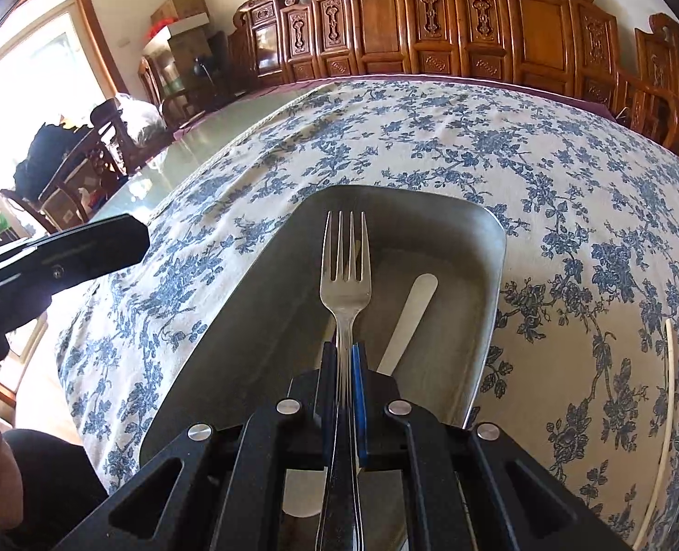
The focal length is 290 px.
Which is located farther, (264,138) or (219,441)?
(264,138)

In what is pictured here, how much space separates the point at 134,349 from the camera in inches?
7.98

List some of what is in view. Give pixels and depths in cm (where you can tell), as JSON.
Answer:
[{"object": "metal tray", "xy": [493, 266]}, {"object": "tablecloth", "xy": [483, 137], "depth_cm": 29.3}, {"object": "knife", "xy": [412, 317], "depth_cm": 16.7}]

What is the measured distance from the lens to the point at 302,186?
290mm

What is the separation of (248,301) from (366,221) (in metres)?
0.093

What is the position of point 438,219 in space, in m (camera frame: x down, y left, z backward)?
(-0.033, -0.059, -0.160)

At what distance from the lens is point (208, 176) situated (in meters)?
0.386

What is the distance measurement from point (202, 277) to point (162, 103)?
1.640 metres

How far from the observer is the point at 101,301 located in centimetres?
26.4

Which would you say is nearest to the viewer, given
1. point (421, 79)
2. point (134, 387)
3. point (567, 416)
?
point (567, 416)

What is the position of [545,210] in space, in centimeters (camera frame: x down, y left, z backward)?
(-5.9, -18.0, -19.8)

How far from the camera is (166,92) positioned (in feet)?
4.188

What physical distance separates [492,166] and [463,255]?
149mm

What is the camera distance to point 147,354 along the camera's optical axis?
19.5 centimetres

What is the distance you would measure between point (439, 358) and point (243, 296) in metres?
0.113

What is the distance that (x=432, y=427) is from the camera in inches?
2.66

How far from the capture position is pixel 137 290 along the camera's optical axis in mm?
253

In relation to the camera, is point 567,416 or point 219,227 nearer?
point 567,416
